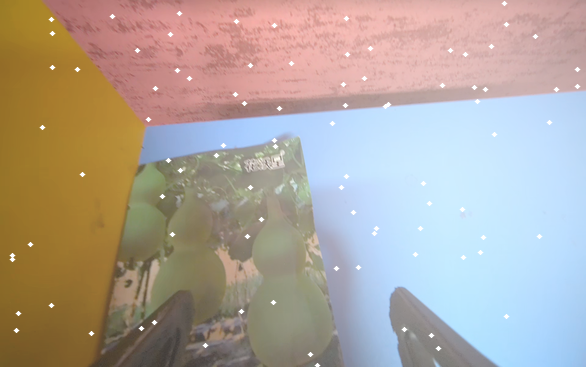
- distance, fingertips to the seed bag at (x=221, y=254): 45 millimetres.
